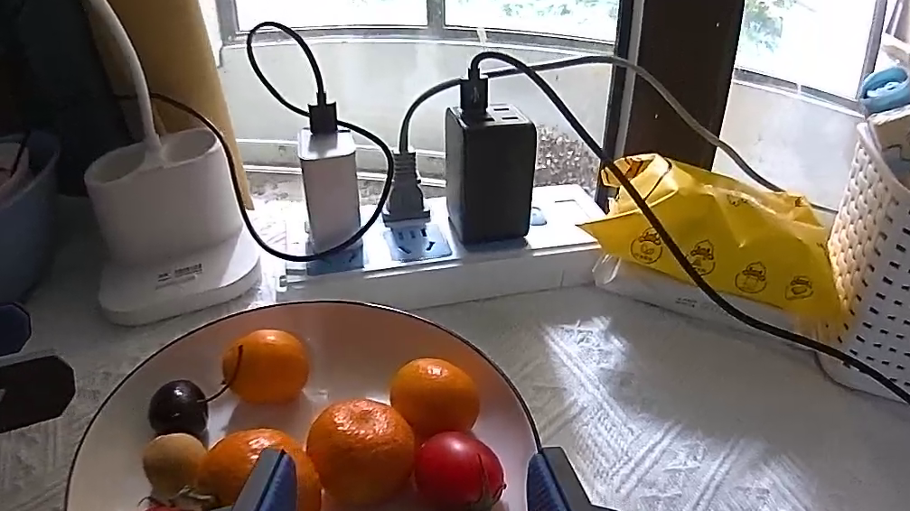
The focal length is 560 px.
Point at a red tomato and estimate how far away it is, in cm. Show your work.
Location: (456, 471)
Edge pixels: (419, 490), (493, 453)
Apparent size = √((493 − 419)² + (490 − 453)²) = 83 px
Physical size ≈ 2.8 cm
Depth = focal length × physical size / apparent size = 560 × 2.8 / 83 = 18.9 cm
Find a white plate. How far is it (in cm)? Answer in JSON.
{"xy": [361, 345], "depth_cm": 24.8}
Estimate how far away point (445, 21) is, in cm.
40.7
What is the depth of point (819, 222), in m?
0.239
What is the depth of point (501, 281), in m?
0.290
